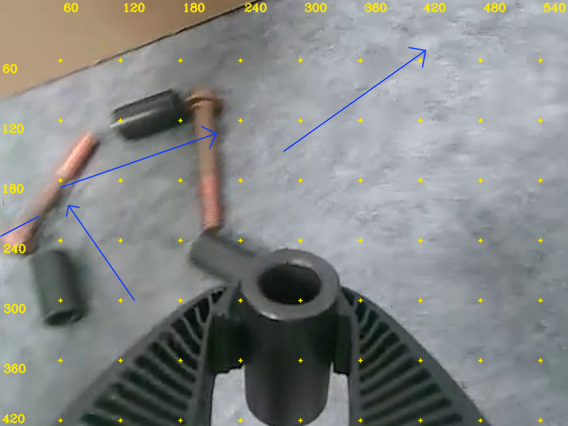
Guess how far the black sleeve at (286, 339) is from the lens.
about 11.4 cm
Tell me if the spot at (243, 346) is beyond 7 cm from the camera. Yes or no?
yes
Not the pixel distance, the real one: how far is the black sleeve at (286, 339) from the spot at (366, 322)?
about 1.7 cm
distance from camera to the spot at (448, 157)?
about 25.0 cm
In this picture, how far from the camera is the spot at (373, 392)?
about 9.8 cm
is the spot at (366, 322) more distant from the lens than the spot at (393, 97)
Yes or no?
no
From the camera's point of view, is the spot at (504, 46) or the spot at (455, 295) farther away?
the spot at (504, 46)
